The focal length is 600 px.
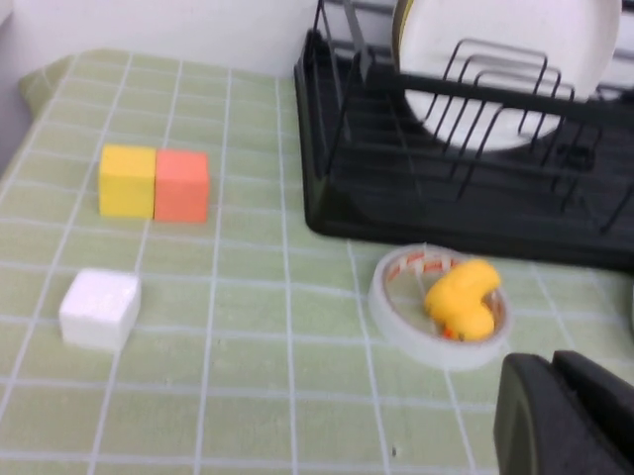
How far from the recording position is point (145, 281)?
0.39 m

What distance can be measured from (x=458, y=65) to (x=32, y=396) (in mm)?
426

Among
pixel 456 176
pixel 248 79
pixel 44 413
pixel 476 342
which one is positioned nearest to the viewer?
pixel 44 413

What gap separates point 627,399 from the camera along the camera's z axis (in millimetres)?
90

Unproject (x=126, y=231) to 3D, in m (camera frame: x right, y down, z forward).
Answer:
(-0.134, -0.011, 0.429)

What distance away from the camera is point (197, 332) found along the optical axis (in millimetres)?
370

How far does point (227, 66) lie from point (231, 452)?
1.547 feet

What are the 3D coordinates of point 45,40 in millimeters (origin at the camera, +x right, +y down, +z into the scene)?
(-282, -217, 633)

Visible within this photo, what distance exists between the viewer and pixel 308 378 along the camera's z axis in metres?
0.36

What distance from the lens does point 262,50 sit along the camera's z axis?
0.66 metres

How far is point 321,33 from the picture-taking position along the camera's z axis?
653mm

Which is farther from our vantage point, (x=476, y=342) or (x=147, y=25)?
(x=147, y=25)

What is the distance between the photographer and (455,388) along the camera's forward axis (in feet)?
1.23

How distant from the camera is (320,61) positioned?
64.3 cm

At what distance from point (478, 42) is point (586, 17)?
3.82 inches

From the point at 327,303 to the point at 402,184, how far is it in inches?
5.22

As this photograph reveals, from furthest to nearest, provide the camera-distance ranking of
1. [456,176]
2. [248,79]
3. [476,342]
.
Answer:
[248,79] > [456,176] > [476,342]

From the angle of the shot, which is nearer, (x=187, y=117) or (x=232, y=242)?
(x=232, y=242)

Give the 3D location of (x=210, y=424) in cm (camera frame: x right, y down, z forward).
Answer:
(-5.6, 9.6, 32.4)

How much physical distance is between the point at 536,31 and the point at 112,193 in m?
0.38

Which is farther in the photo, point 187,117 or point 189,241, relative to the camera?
point 187,117

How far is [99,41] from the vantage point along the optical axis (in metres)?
0.64

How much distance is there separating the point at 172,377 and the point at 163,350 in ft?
0.07
